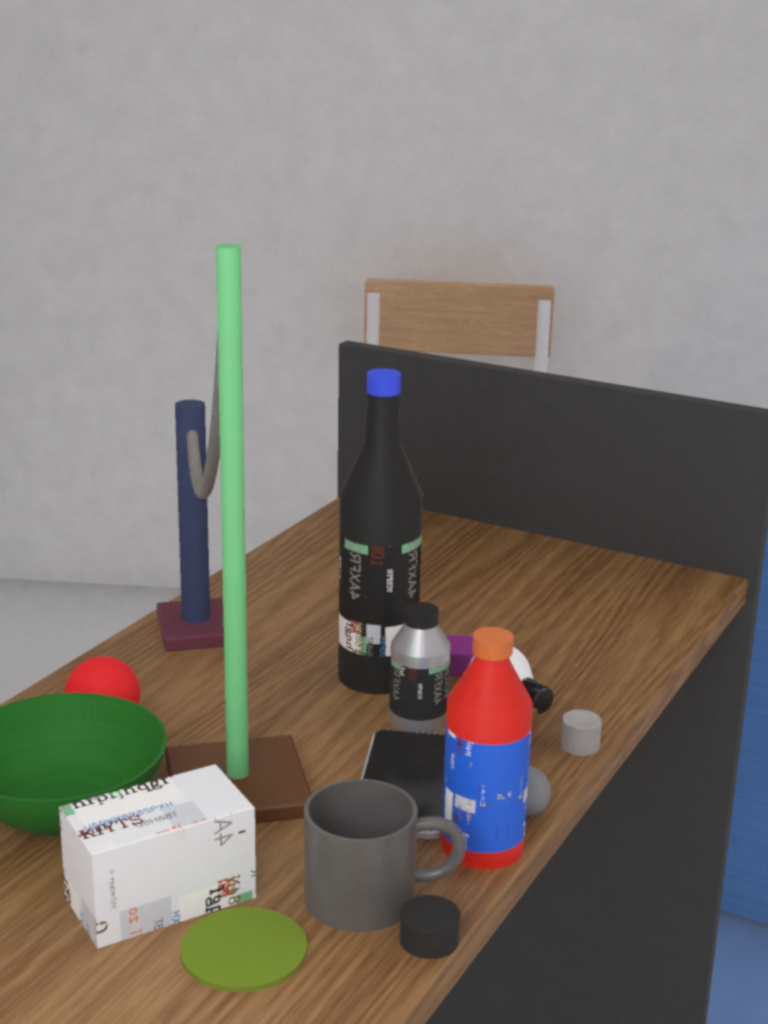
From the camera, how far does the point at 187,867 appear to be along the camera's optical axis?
1.062 m

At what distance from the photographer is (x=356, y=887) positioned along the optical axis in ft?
3.464

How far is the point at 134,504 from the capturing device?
12.261 feet

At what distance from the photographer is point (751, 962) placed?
247.5 cm

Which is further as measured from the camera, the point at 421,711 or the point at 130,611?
the point at 130,611

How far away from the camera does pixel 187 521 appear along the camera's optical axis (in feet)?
4.786

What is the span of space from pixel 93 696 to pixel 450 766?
0.327 m

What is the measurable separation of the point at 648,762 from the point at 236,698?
0.759 m

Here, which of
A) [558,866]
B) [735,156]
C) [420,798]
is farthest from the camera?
[735,156]

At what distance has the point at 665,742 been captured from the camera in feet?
5.849

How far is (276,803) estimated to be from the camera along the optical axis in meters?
1.196

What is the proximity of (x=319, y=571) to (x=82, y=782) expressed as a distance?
48.5 centimetres

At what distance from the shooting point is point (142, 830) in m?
1.045

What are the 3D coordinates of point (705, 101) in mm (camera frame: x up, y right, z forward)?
(897, 702, 3265)

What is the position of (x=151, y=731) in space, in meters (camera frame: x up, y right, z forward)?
(-0.181, -0.192, 1.232)

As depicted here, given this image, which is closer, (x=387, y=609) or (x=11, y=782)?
(x=11, y=782)

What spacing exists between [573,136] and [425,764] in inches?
91.82
